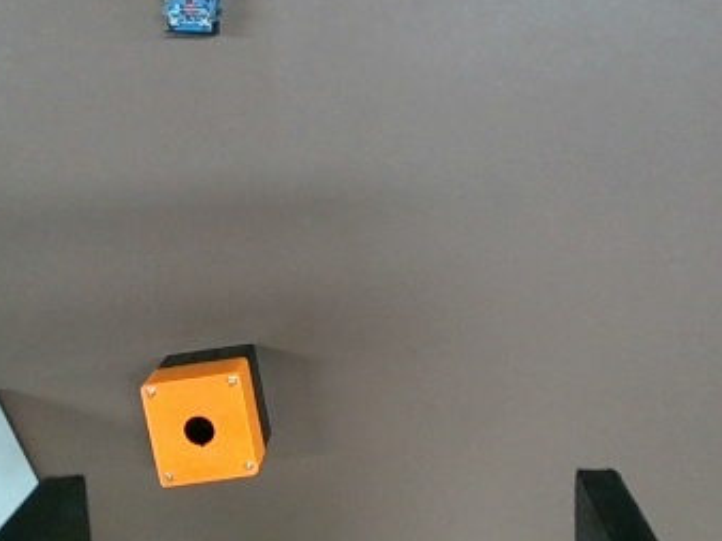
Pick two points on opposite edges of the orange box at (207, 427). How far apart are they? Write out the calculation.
True span ≈ 9.3 cm
Edge pixels: (195, 353), (216, 480)
Apparent span = √((216 − 195)² + (480 − 353)²) = 129 px
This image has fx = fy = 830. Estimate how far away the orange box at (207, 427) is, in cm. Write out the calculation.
Distance = focal length × true span ÷ apparent span = 830 × 9.3 ÷ 129 = 59.8 cm
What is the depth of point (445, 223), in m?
0.621
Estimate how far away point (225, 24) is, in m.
0.604
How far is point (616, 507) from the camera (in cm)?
13.1
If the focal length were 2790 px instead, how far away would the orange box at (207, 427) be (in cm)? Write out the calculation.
Distance = focal length × true span ÷ apparent span = 2790 × 9.3 ÷ 129 = 201.1 cm
